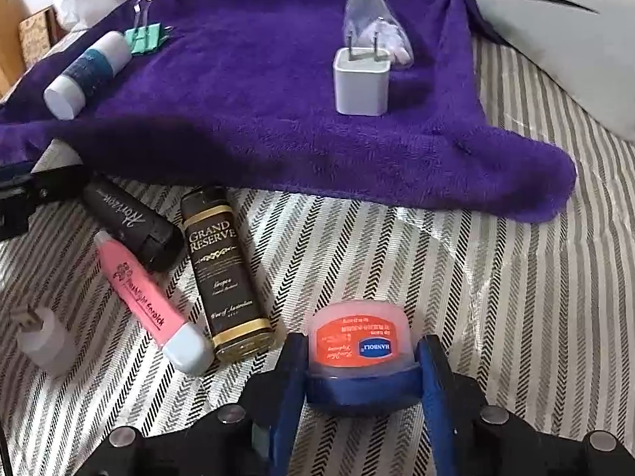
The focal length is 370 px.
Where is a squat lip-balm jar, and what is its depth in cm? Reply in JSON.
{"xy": [363, 369], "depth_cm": 9.9}
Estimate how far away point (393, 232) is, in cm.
15.2
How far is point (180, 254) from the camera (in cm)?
14.5
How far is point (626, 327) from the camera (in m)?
0.128
